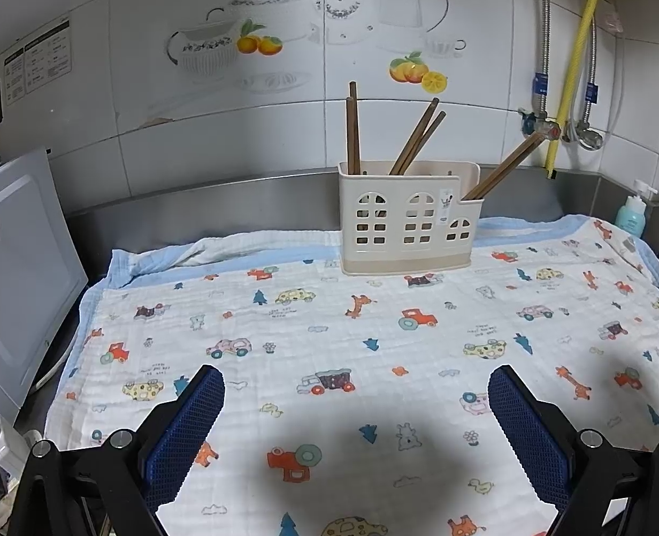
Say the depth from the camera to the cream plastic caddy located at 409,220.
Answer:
41 centimetres
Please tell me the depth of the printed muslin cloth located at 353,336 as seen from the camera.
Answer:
35 centimetres
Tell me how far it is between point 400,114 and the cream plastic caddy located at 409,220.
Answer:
20 centimetres
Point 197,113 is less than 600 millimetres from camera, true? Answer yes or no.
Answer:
yes
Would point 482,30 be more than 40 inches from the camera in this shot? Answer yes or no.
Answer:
no
